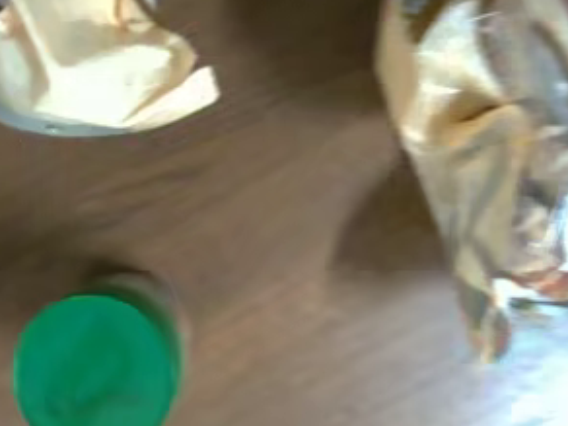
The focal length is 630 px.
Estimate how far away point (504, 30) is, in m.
0.271
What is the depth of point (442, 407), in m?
0.321
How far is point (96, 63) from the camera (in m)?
0.269
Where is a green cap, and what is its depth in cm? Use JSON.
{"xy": [98, 355], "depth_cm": 24.4}
